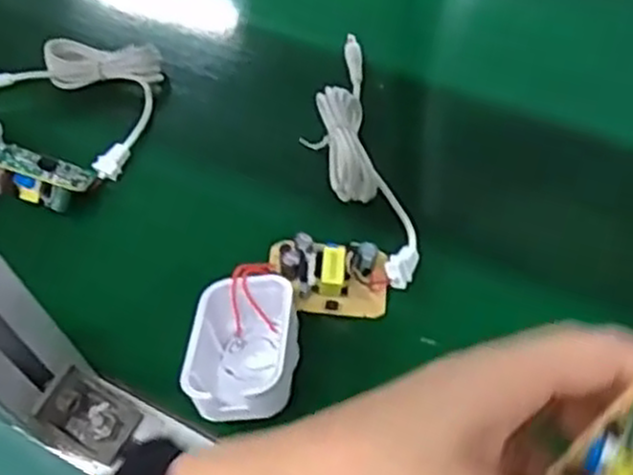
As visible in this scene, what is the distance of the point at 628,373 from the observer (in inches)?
10.01

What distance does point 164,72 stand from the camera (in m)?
0.509

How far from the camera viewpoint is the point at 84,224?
458 millimetres

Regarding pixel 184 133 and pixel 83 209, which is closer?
pixel 83 209

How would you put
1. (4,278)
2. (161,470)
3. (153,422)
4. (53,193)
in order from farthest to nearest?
1. (53,193)
2. (153,422)
3. (4,278)
4. (161,470)

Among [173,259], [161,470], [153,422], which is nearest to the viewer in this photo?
[161,470]

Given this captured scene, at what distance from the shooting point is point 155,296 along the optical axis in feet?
1.589

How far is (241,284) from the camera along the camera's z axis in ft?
1.224

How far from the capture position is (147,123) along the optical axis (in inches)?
19.25

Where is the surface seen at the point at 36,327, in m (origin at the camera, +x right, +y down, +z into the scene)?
(-0.120, 0.039, 0.330)

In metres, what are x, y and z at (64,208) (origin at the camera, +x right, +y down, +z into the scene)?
(-0.146, -0.017, 0.446)

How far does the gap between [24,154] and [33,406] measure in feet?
0.561

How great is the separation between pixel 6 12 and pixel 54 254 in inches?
11.93

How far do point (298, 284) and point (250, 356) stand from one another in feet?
0.140

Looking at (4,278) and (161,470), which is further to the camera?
(4,278)

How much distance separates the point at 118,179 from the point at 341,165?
0.458 ft

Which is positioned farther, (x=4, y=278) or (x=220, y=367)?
(x=220, y=367)

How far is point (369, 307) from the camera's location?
38.8cm

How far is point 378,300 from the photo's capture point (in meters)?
0.389

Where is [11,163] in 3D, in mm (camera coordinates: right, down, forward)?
(-173, -42, 434)

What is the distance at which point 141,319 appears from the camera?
0.478 meters

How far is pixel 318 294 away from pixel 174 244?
0.458 feet

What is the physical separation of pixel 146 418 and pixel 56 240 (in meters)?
0.139
